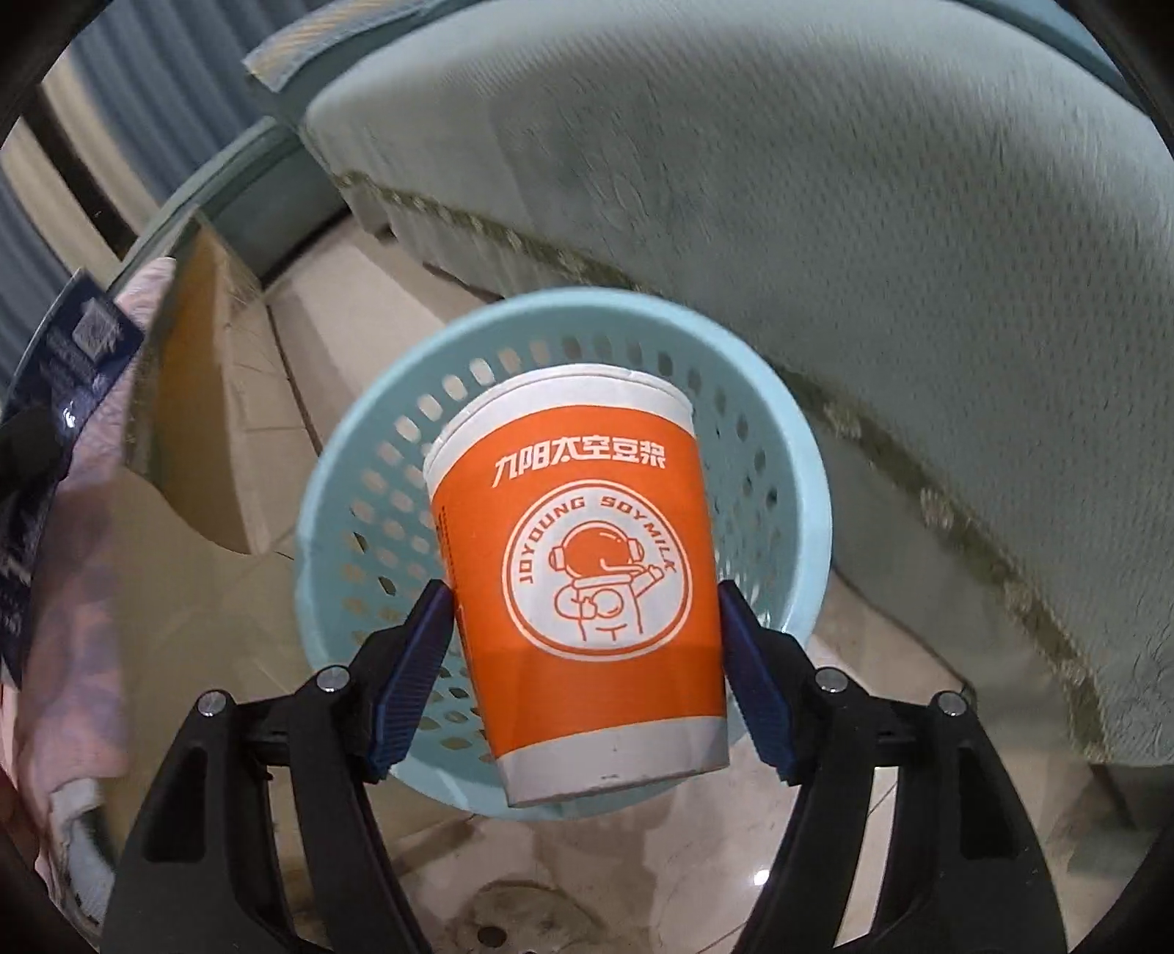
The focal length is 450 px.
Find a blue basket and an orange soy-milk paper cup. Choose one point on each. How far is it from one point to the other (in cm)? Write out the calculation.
Blue basket: at (368, 555), depth ~ 25.0 cm
Orange soy-milk paper cup: at (564, 485), depth ~ 10.4 cm
Gap in the image plane ~ 13.5 cm
Depth gap = 25.0 - 10.4 = 14.6 cm
Total distance = sqrt(gap in the image plane**2 + depth gap**2) = sqrt(13.5**2 + 14.6**2) = 19.9 cm
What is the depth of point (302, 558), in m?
0.207
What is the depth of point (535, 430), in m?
0.111
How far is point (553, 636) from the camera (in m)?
0.090
